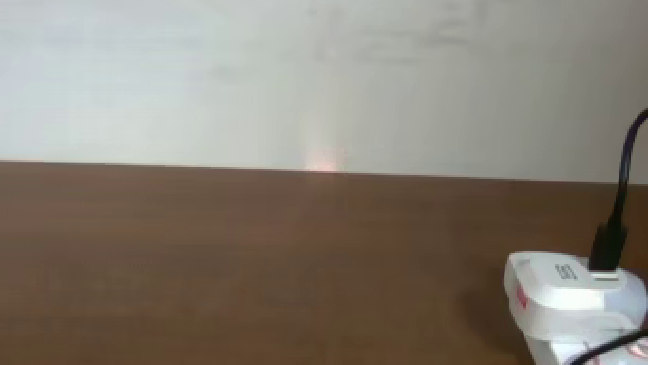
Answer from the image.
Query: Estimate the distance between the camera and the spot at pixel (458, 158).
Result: 62.6cm
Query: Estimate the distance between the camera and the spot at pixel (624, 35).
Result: 58.0cm
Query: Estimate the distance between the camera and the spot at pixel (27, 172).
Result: 60.5cm
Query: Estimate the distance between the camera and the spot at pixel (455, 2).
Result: 56.7cm
